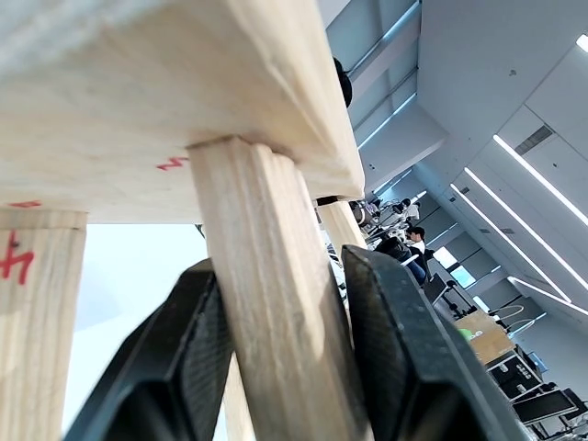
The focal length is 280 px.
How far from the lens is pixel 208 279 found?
70mm

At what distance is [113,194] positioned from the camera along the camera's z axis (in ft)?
0.376

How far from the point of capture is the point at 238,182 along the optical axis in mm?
67

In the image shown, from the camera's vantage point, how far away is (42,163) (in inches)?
2.83

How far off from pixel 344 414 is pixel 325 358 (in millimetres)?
13

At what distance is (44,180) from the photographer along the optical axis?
8.4 cm

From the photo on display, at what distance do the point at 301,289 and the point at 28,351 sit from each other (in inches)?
4.76

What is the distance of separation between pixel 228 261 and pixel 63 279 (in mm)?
105

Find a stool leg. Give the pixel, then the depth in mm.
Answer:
(275,302), 64 mm

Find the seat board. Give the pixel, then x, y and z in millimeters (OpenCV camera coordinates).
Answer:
(138, 73), at (-26, -27, 46)

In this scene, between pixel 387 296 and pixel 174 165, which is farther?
pixel 174 165

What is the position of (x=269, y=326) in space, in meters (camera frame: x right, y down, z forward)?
(-0.005, 0.020, 0.063)

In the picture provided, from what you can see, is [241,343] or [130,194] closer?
[241,343]

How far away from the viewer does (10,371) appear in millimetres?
104

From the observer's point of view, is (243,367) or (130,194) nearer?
(243,367)

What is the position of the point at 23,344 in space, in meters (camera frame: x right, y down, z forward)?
(-0.107, 0.042, 0.109)

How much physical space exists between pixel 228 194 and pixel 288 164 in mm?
21

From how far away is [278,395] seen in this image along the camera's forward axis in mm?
62

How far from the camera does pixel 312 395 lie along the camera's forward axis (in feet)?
0.202
